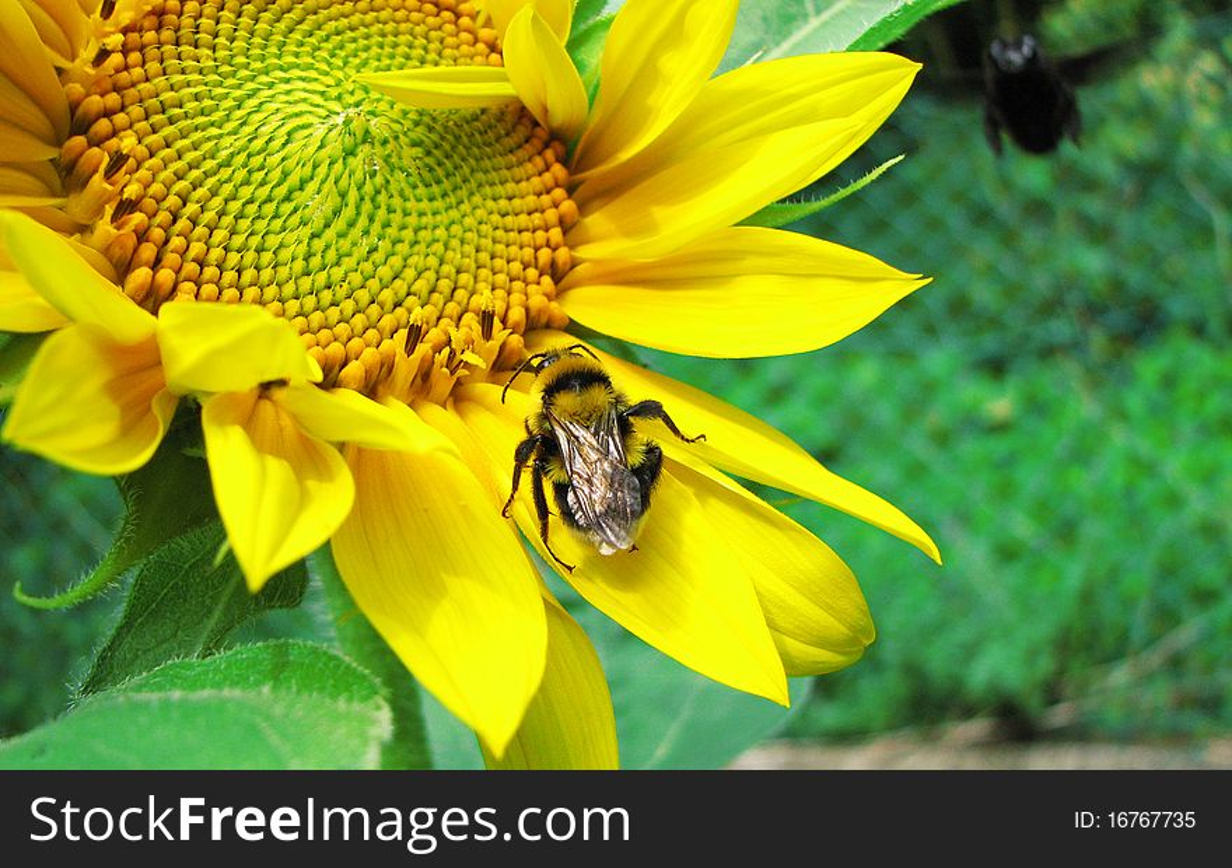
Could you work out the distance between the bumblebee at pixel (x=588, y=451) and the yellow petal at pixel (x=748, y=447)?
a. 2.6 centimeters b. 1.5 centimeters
b. 1.5 centimeters
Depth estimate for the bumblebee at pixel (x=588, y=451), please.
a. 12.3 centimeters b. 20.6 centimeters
b. 20.6 centimeters
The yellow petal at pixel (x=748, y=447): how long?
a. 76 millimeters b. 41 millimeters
b. 41 millimeters
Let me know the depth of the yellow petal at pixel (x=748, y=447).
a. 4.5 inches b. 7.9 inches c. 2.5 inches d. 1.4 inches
b. 7.9 inches
